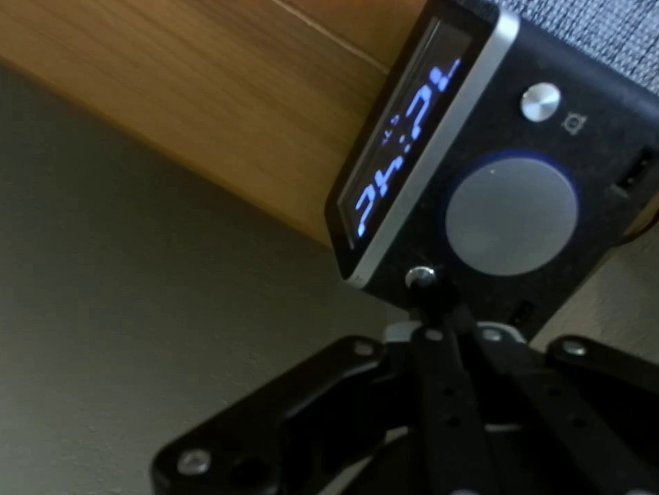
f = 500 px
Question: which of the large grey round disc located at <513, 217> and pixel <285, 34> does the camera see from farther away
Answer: pixel <285, 34>

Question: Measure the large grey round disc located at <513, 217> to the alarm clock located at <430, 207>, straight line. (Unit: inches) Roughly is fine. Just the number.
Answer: 1

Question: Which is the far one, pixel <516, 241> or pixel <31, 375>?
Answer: pixel <31, 375>

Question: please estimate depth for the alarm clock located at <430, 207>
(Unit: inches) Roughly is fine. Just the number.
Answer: 6

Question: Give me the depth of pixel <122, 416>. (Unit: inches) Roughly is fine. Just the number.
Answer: 15

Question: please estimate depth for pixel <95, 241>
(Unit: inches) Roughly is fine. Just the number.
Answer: 19

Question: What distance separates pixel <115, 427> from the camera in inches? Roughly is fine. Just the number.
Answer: 15

